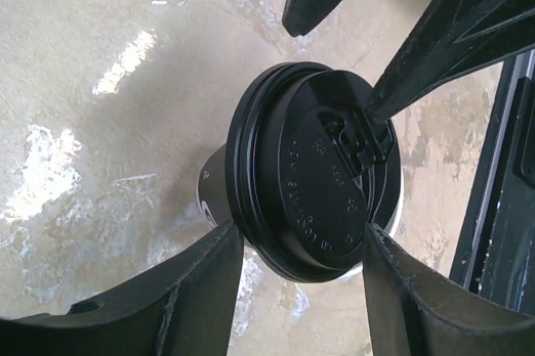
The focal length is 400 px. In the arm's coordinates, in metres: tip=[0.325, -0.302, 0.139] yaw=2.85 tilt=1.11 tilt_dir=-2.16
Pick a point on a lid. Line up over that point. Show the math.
Lid: at (313, 170)
Going straight down, the gripper lands at: (301, 229)
Offset right in the image ≈ 0.003 m
Offset up in the image ≈ 0.022 m
Image right, in the arm's axes = (cos(yaw), sin(yaw)) = (cos(2.85), sin(2.85)) = (-0.958, 0.287)
Image up, in the arm's axes = (-sin(yaw), cos(yaw)) = (-0.287, -0.958)
Move = offset right × image right + offset up × image up = 0.003 × (-0.958, 0.287) + 0.022 × (-0.287, -0.958) = (-0.009, -0.020) m
Target = tip + move = (0.325, -0.302) + (-0.009, -0.020) = (0.316, -0.322) m
Length of the move = √((-0.009)² + (-0.020)²) = 0.022 m
Lined up before moving (within 0.02 m)? 0.022 ≥ 0.02, so no
